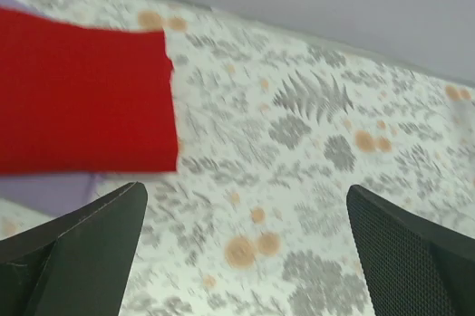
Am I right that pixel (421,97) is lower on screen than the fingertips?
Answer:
No.
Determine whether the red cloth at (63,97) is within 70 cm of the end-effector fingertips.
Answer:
Yes.
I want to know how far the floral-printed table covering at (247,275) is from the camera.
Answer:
43.1 cm.
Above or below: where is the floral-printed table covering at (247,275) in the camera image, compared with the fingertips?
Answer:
Below.
